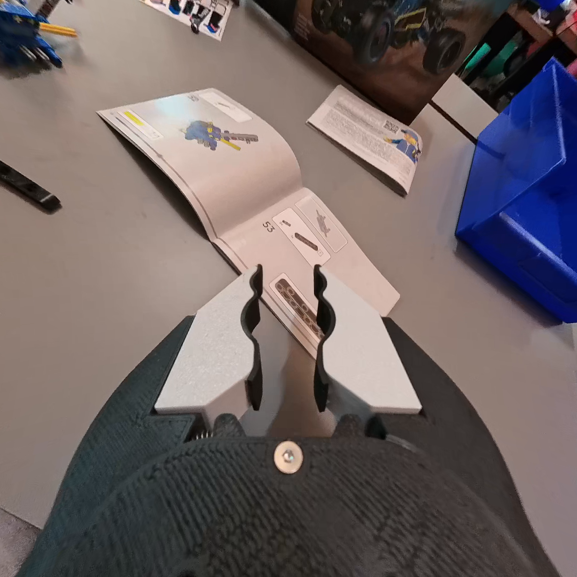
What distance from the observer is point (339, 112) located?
0.282 meters

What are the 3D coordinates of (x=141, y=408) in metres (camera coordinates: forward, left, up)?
(0.062, 0.038, -0.031)

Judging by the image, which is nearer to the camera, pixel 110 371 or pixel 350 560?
pixel 350 560

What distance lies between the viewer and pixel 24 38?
0.162 m

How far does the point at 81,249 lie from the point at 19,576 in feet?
0.489

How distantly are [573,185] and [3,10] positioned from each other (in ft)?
2.253

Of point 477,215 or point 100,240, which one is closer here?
point 100,240

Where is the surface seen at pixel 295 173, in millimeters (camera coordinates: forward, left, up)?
(211, -6, 100)

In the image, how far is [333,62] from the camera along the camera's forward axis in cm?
30.3

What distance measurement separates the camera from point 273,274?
181 millimetres

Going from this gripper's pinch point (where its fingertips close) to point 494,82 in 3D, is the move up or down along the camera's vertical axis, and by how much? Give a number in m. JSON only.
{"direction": "up", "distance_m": 1.336}

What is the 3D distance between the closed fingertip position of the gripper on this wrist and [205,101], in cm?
17.4

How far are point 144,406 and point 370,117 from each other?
0.362m

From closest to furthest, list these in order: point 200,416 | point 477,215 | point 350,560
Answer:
point 350,560 → point 200,416 → point 477,215

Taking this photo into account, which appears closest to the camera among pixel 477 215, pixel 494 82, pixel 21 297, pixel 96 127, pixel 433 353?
pixel 21 297

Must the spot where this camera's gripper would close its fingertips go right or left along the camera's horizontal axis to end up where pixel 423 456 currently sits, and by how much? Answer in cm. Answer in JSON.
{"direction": "right", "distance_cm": 3.0}

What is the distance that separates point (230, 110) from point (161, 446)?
0.247 m

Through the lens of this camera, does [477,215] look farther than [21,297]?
Yes

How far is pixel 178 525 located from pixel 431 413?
0.059 metres

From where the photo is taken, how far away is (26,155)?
0.151 meters

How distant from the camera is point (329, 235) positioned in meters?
0.212

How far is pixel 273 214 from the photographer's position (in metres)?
0.197

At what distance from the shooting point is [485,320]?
25.3 cm

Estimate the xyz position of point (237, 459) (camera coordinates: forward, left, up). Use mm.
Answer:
(49, 10, -35)

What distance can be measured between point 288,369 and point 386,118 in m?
0.326

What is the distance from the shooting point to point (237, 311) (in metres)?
0.095

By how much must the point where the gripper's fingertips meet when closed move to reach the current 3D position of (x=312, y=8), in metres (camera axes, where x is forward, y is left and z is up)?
(0.122, -0.027, 0.303)
